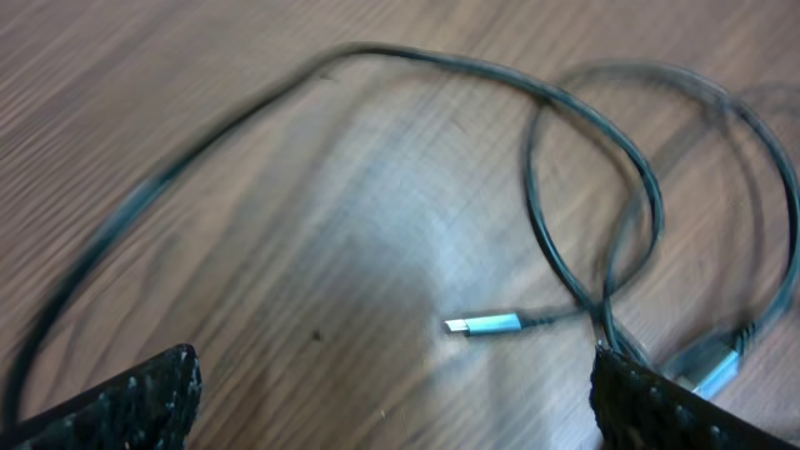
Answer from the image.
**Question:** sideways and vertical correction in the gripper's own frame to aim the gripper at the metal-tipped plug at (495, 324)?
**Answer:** right 4.2 cm, then down 4.5 cm

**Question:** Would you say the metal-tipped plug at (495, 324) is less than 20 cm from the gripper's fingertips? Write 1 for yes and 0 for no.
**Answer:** 1

